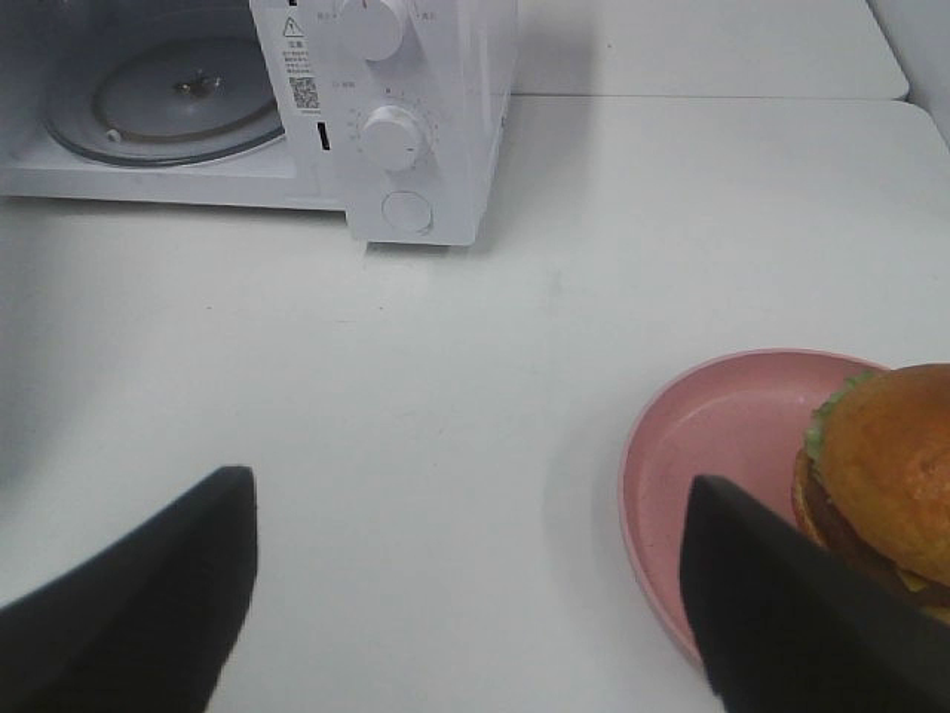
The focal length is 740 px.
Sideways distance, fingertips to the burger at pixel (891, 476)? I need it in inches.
right 6.6
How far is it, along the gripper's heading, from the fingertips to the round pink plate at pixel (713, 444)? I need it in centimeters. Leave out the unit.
25.7
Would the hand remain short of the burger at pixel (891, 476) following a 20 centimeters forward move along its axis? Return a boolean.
False
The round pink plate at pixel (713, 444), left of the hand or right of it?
right
